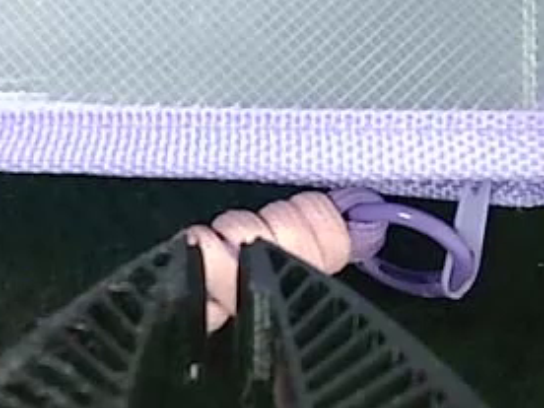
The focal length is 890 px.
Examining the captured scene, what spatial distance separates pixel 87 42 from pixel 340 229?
5.5 centimetres

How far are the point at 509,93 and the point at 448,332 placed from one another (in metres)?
0.045

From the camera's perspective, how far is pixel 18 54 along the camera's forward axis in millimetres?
153

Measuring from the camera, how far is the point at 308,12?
0.162m

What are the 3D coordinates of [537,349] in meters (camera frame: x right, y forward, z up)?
(0.048, 0.164, -0.026)

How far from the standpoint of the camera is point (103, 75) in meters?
0.155

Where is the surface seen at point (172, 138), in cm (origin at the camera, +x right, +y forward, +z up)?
(-1.6, 14.3, 1.0)

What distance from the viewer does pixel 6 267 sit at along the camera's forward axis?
0.505 ft

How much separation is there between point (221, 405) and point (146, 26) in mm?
66

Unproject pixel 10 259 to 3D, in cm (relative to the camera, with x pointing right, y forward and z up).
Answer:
(-4.5, 15.4, -0.9)

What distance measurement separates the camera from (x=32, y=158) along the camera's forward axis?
0.141 m

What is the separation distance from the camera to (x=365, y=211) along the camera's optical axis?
0.153 m

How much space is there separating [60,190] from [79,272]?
15mm

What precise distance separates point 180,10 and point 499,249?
0.073 m

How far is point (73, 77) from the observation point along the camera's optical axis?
0.154 m

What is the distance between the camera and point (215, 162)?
143mm

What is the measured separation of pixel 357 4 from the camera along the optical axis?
0.164 meters
